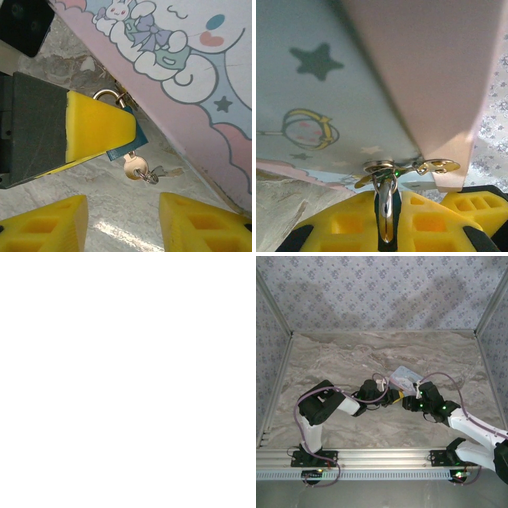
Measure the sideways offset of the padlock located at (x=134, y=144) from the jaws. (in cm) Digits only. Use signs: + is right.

0.6

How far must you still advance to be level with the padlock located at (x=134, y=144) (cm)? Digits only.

3.1

